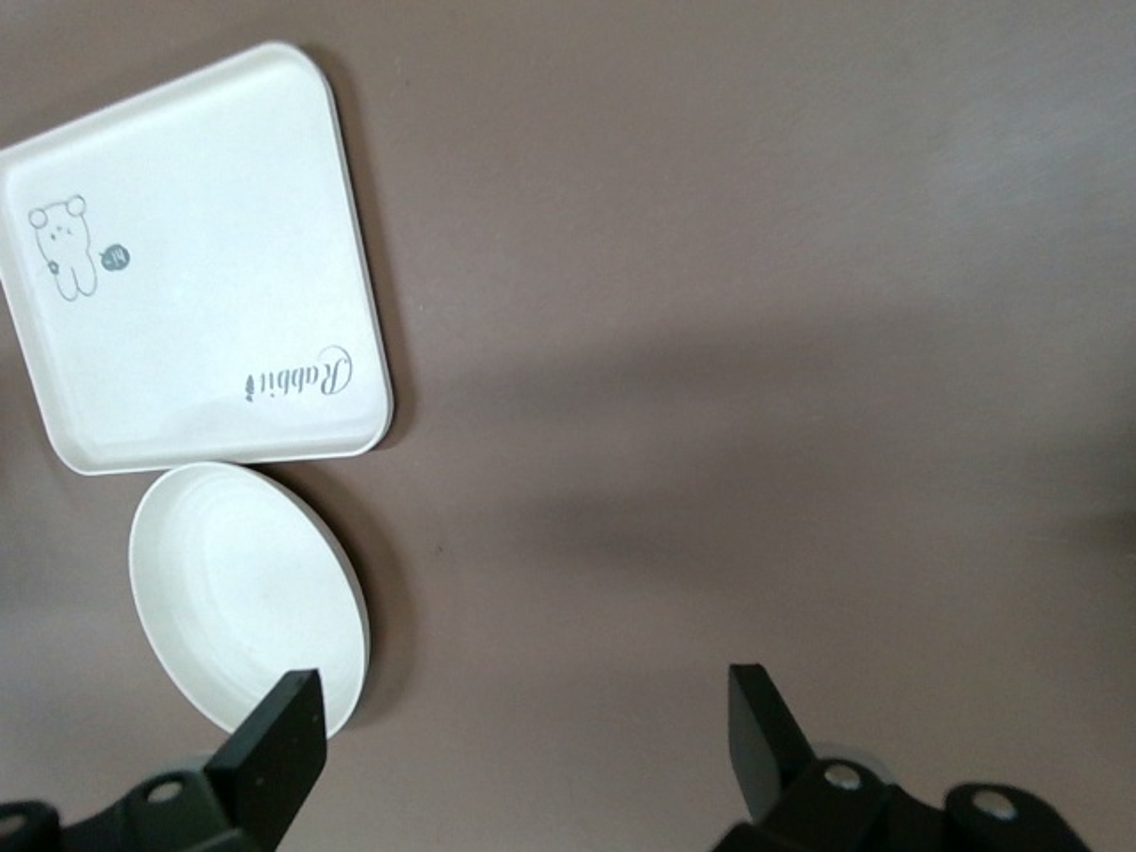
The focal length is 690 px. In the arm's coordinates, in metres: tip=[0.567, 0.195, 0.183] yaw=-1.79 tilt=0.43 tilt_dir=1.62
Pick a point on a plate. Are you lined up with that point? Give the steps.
Plate: at (251, 595)
Where the gripper would land: (699, 473)
Error right in the picture ≈ -0.307 m
Error up in the picture ≈ -0.118 m
Picture right, in the arm's axes = (cos(yaw), sin(yaw)) = (cos(-1.79), sin(-1.79)) = (-0.217, -0.976)
Picture up, in the arm's axes = (-sin(yaw), cos(yaw)) = (0.976, -0.217)
Move = error right * picture right + error up * picture up = -0.307 * (-0.217, -0.976) + (-0.118) * (0.976, -0.217) = (-0.049, 0.325) m
New position = tip + move = (0.567, 0.195) + (-0.049, 0.325) = (0.518, 0.520) m
Distance to move = sqrt((-0.049)^2 + 0.325^2) = 0.329 m
Lined up (within 0.02 m)? 0.329 >= 0.02, so no
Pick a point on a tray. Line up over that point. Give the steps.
Tray: at (194, 260)
Where the gripper would land: (699, 473)
Error right in the picture ≈ -0.304 m
Error up in the picture ≈ 0.105 m
Picture right, in the arm's axes = (cos(yaw), sin(yaw)) = (cos(-1.79), sin(-1.79)) = (-0.217, -0.976)
Picture up, in the arm's axes = (-sin(yaw), cos(yaw)) = (0.976, -0.217)
Move = error right * picture right + error up * picture up = -0.304 * (-0.217, -0.976) + 0.105 * (0.976, -0.217) = (0.168, 0.274) m
New position = tip + move = (0.567, 0.195) + (0.168, 0.274) = (0.735, 0.469) m
Distance to move = sqrt(0.168^2 + 0.274^2) = 0.321 m
Lined up already (within 0.02 m)? 0.321 >= 0.02, so no
